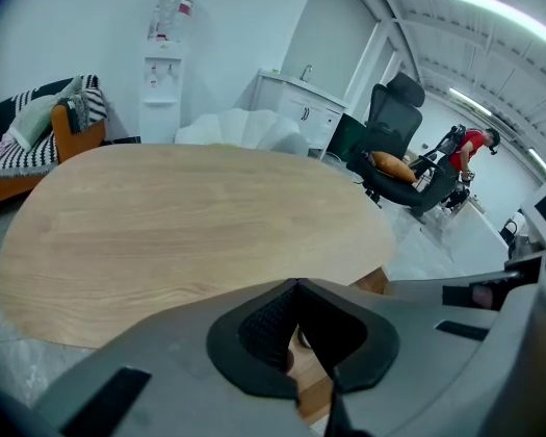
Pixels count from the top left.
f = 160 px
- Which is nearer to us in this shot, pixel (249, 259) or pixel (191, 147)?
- I'd say pixel (249, 259).
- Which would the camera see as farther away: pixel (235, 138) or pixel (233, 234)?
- Pixel (235, 138), it's more distant.
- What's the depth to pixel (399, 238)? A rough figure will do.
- It's about 1.12 m away.
